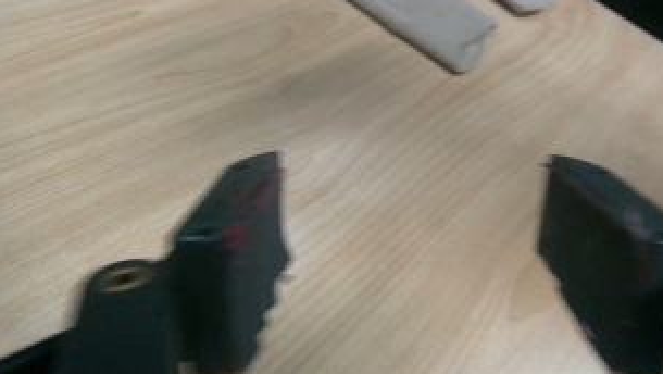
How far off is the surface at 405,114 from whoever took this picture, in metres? 0.294 m.
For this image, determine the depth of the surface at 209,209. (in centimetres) 8.0 cm.
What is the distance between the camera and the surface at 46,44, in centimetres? 27.4 cm.
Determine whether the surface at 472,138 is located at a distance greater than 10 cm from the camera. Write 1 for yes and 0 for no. 1
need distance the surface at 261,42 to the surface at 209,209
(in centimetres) 25.1 cm.
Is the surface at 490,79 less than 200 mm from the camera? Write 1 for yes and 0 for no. 0
